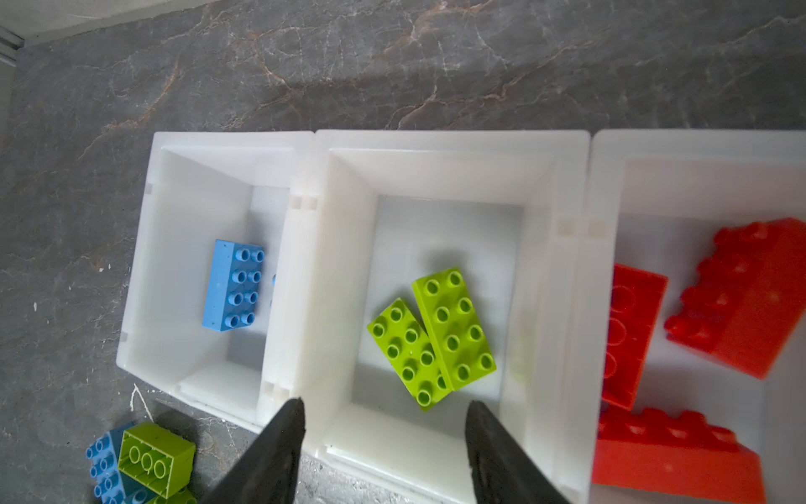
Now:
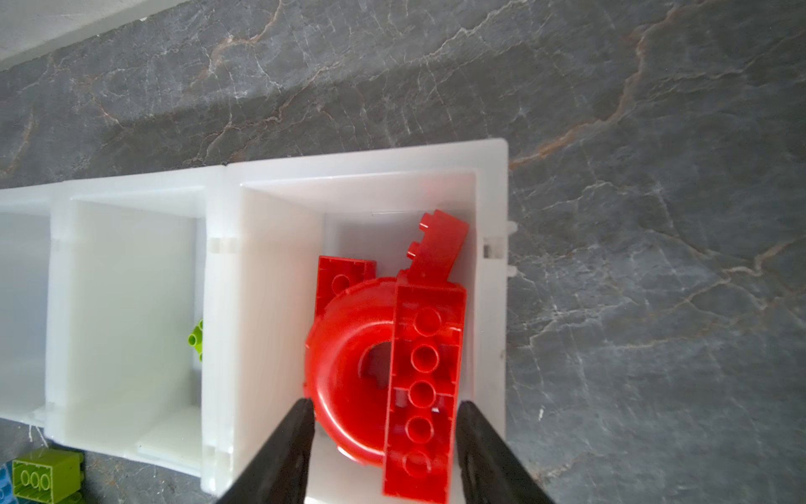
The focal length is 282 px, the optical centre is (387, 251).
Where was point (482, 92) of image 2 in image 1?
out of view
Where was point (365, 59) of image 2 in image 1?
[630, 40]
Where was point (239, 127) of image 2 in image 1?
[445, 102]
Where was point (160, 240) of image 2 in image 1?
[364, 213]
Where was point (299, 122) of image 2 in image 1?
[530, 103]
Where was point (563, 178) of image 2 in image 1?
out of view
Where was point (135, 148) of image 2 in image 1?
[303, 111]
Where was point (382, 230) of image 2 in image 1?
[644, 236]
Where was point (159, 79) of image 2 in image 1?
[343, 41]
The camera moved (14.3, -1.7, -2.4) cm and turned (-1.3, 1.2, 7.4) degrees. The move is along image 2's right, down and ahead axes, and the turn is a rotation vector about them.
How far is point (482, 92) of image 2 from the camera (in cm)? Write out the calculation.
Same point in image 1: out of view, so can't triangulate
Depth by eye ≈ 17.3 cm
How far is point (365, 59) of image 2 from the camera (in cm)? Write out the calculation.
Same point in image 1: (630, 40)
Lens distortion: small, but non-square pixels can throw off triangulation
Depth by eye ≈ 19.6 cm
